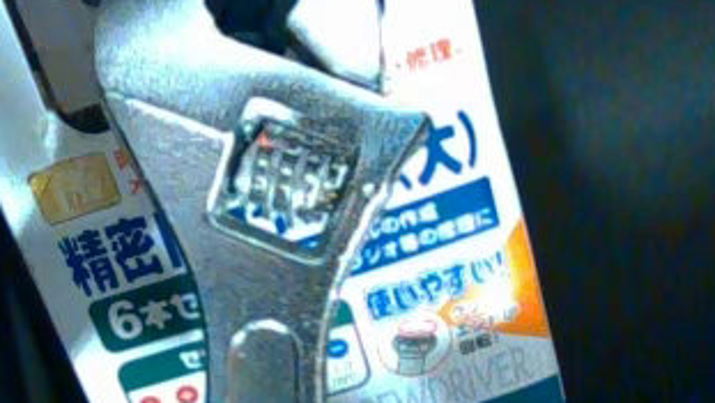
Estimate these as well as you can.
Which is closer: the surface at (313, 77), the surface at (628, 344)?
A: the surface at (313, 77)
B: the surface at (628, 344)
A
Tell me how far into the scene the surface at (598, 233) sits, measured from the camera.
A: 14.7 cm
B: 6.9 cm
A
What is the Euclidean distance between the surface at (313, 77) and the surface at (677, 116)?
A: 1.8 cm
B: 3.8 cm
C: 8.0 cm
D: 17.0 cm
C
